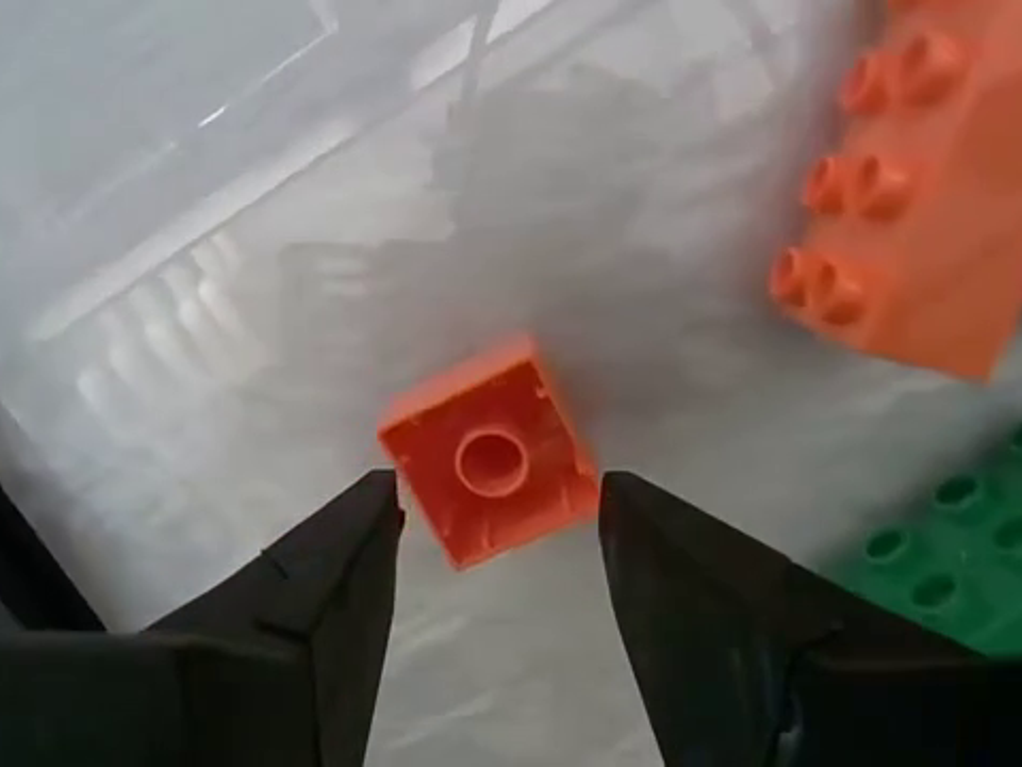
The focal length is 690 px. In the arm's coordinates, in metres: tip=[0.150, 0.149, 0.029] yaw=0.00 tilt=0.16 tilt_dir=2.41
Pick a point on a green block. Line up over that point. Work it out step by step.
Green block: at (986, 557)
Spot straight below the gripper: (484, 477)
Offset right in the image ~ 0.088 m
Offset up in the image ~ -0.012 m
Image right, in the arm's axes = (cos(yaw), sin(yaw)) = (cos(0.00), sin(0.00)) = (1.000, 0.000)
Image up, in the arm's axes = (-sin(yaw), cos(yaw)) = (0.000, 1.000)
Move = offset right * image right + offset up * image up = 0.088 * (1.000, 0.000) + (-0.012) * (0.000, 1.000) = (0.088, -0.012) m
Target = tip + move = (0.150, 0.149) + (0.088, -0.012) = (0.238, 0.137) m
Length of the move = sqrt(0.088**2 + (-0.012)**2) = 0.089 m
Lined up before moving (within 0.02 m)? 0.089 >= 0.02, so no
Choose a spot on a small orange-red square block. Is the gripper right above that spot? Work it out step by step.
Small orange-red square block: at (488, 452)
Spot straight below the gripper: (484, 477)
Offset right in the image ~ 0.001 m
Offset up in the image ~ 0.004 m
Image right, in the arm's axes = (cos(yaw), sin(yaw)) = (cos(0.00), sin(0.00)) = (1.000, 0.000)
Image up, in the arm's axes = (-sin(yaw), cos(yaw)) = (0.000, 1.000)
Move = offset right * image right + offset up * image up = 0.001 * (1.000, 0.000) + 0.004 * (0.000, 1.000) = (0.001, 0.004) m
Target = tip + move = (0.150, 0.149) + (0.001, 0.004) = (0.151, 0.153) m
Length of the move = sqrt(0.001**2 + 0.004**2) = 0.004 m
Lined up (within 0.02 m)? 0.004 < 0.02, so yes
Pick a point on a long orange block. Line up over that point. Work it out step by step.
Long orange block: at (944, 192)
Spot straight below the gripper: (484, 477)
Offset right in the image ~ 0.065 m
Offset up in the image ~ 0.049 m
Image right, in the arm's axes = (cos(yaw), sin(yaw)) = (cos(0.00), sin(0.00)) = (1.000, 0.000)
Image up, in the arm's axes = (-sin(yaw), cos(yaw)) = (0.000, 1.000)
Move = offset right * image right + offset up * image up = 0.065 * (1.000, 0.000) + 0.049 * (0.000, 1.000) = (0.065, 0.049) m
Target = tip + move = (0.150, 0.149) + (0.065, 0.049) = (0.215, 0.198) m
Length of the move = sqrt(0.065**2 + 0.049**2) = 0.081 m
Lined up before moving (within 0.02 m)? 0.081 >= 0.02, so no
